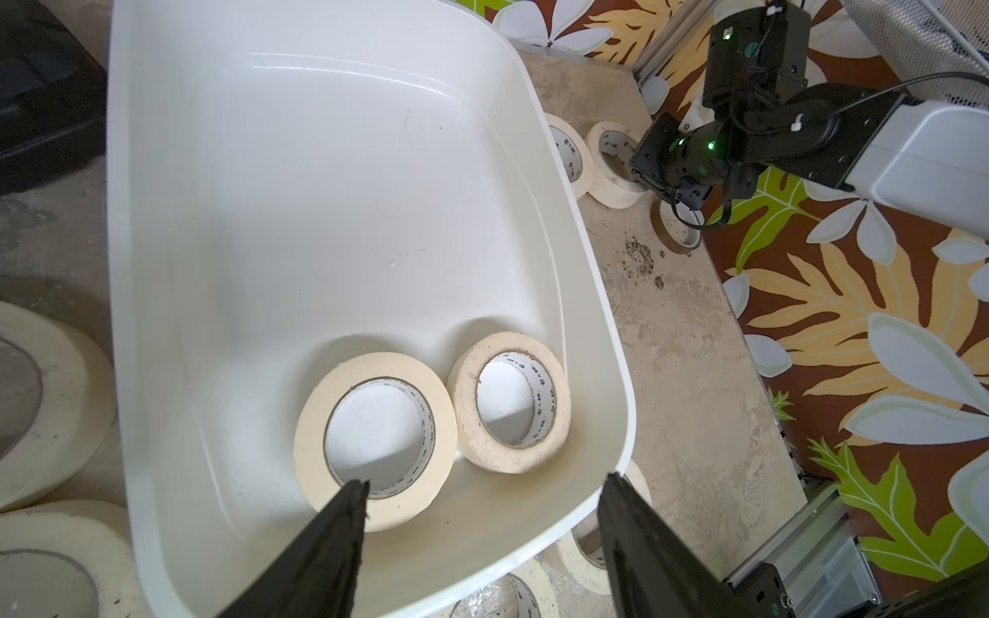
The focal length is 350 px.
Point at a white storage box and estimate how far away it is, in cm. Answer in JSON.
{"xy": [320, 160], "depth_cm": 33.9}
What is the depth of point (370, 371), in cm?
26.7
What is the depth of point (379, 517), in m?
0.241
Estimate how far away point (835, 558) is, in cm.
47.1
